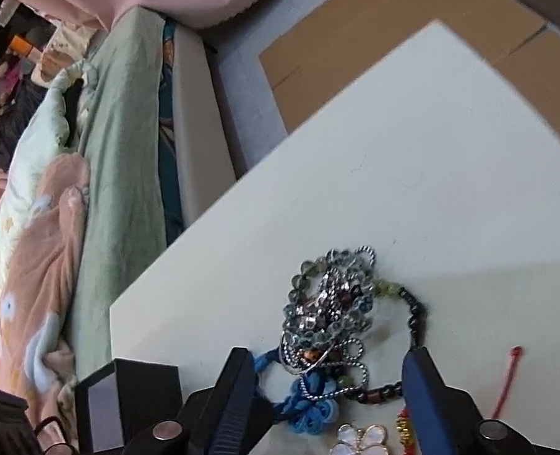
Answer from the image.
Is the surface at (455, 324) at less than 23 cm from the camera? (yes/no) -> yes
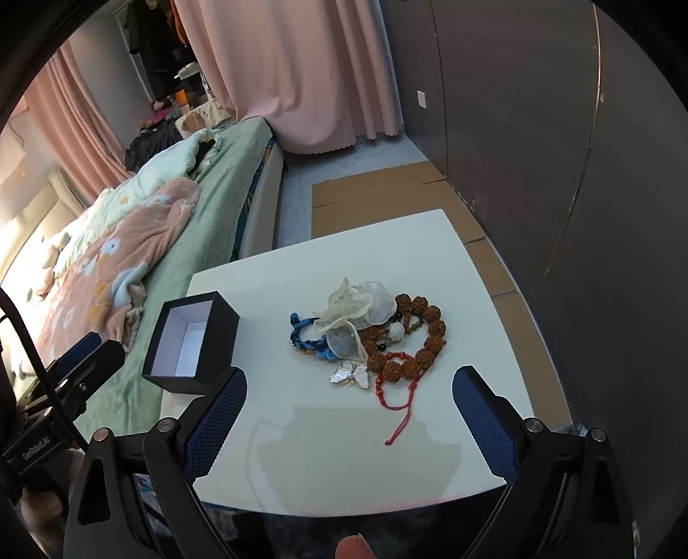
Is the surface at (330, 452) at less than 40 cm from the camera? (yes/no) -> yes
